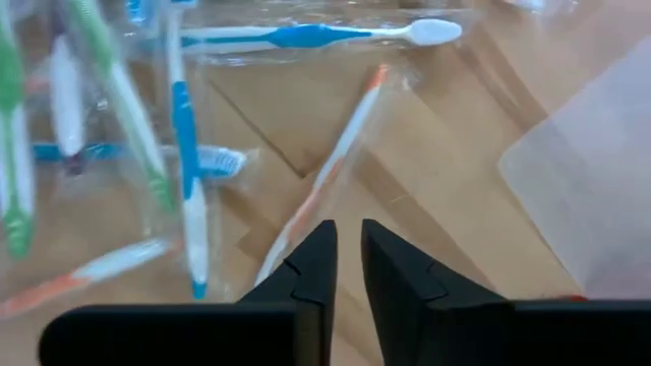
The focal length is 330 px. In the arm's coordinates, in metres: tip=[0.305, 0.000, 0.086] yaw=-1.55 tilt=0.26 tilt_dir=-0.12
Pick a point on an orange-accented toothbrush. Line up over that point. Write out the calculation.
Orange-accented toothbrush: pixel (326, 174)
Where the gripper would land: (336, 195)
Error right in the image ≈ -0.007 m
Error up in the image ≈ 0.013 m
Image right, in the arm's axes = (cos(yaw), sin(yaw)) = (cos(-1.55), sin(-1.55)) = (0.021, -1.000)
Image up, in the arm's axes = (-sin(yaw), cos(yaw)) = (1.000, 0.021)
Move = error right × image right + error up × image up = -0.007 × (0.021, -1.000) + 0.013 × (1.000, 0.021) = (0.013, 0.007) m
Target = tip + move = (0.305, 0.000) + (0.013, 0.007) = (0.318, 0.007) m
Distance to move = √(0.013² + 0.007²) = 0.015 m
Lined up to begin with (within 0.02 m)? 0.015 < 0.02, so yes
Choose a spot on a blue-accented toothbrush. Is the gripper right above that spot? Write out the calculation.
Blue-accented toothbrush: pixel (183, 132)
Where the gripper would land: (336, 195)
Error right in the image ≈ -0.081 m
Error up in the image ≈ 0.037 m
Image right, in the arm's axes = (cos(yaw), sin(yaw)) = (cos(-1.55), sin(-1.55)) = (0.021, -1.000)
Image up, in the arm's axes = (-sin(yaw), cos(yaw)) = (1.000, 0.021)
Move = error right × image right + error up × image up = -0.081 × (0.021, -1.000) + 0.037 × (1.000, 0.021) = (0.035, 0.082) m
Target = tip + move = (0.305, 0.000) + (0.035, 0.082) = (0.340, 0.082) m
Distance to move = √(0.035² + 0.082²) = 0.089 m
Lined up (within 0.02 m)? 0.089 ≥ 0.02, so no
